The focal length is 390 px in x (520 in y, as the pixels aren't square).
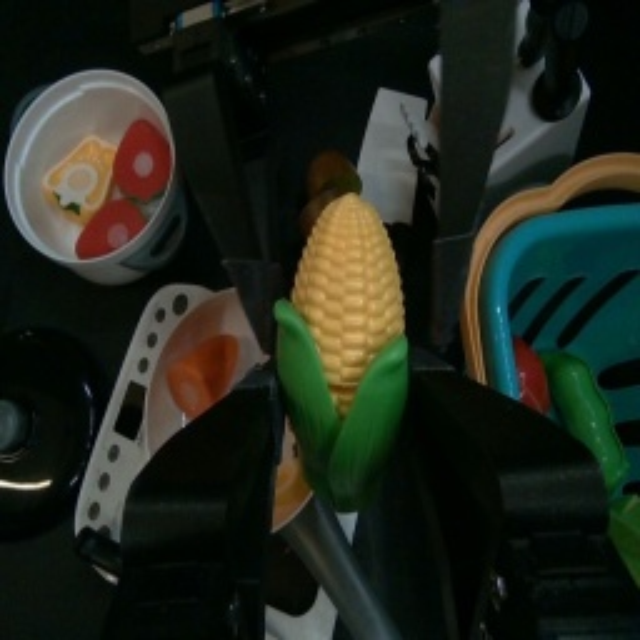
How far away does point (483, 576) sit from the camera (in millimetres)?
83

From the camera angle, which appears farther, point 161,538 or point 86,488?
point 86,488

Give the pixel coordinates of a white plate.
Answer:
(151,376)

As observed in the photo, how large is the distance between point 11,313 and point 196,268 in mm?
146

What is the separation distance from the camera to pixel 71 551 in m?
0.273

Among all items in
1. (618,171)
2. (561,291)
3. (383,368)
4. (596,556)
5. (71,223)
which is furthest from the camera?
(71,223)

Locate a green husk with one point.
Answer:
(348, 426)

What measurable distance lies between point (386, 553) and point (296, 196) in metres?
0.226

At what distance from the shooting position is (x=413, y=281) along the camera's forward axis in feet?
1.070

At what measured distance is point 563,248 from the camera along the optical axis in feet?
0.711

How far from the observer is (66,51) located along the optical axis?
36.5 cm

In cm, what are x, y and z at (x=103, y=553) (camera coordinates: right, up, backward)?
(-13.1, -10.2, -23.6)

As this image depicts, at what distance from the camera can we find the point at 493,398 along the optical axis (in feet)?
0.317

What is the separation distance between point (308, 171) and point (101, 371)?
0.199 metres

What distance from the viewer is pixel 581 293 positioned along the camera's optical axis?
26.2cm

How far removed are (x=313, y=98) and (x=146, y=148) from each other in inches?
5.98

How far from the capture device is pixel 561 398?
0.290 meters

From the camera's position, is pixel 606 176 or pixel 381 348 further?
pixel 606 176

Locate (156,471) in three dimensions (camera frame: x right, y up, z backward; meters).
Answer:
(-0.033, -0.021, -0.078)
